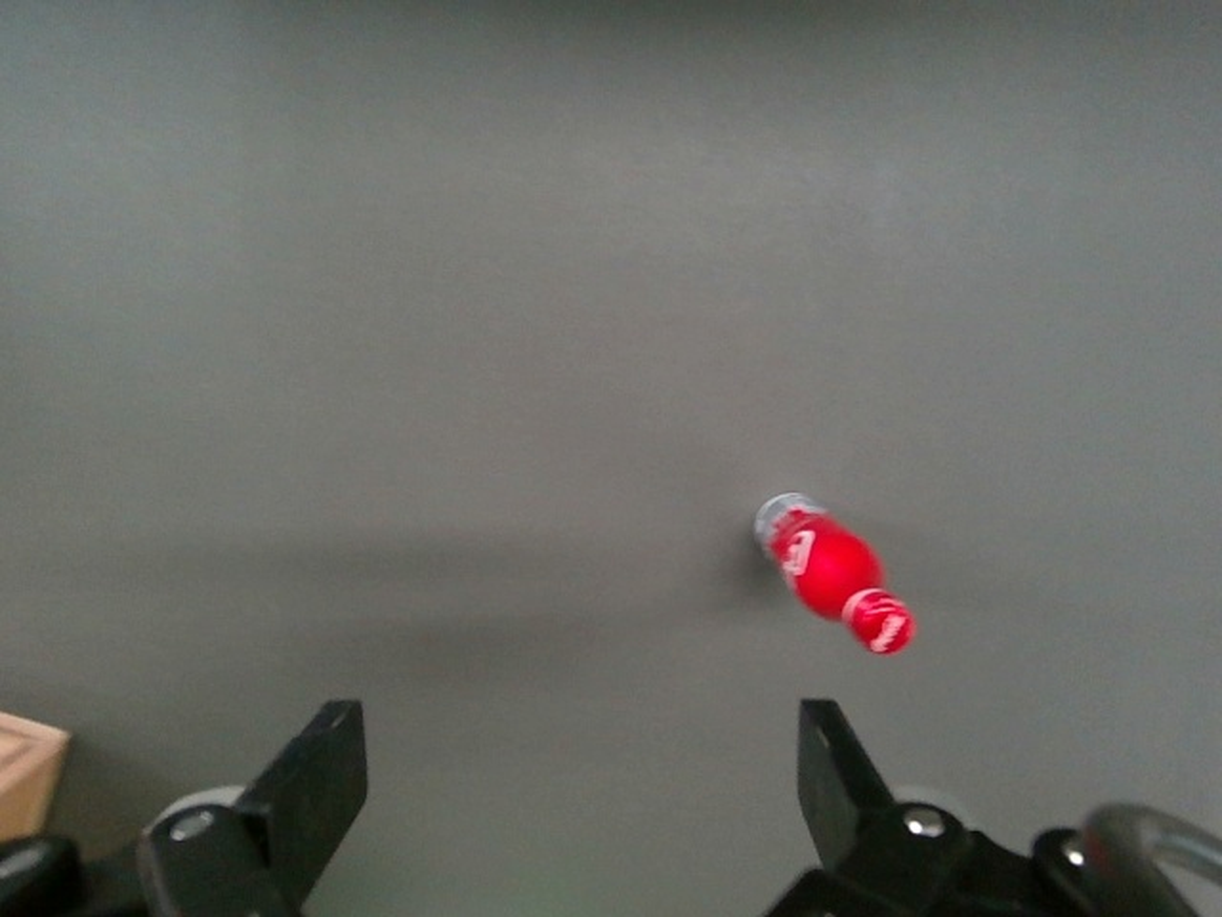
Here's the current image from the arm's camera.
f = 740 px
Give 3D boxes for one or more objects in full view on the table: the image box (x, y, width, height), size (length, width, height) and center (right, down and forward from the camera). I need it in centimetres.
1. red soda bottle: [756, 493, 160, 162]; [4.3, 4.1, 18.7]; [12.5, 5.6, 44.3] cm

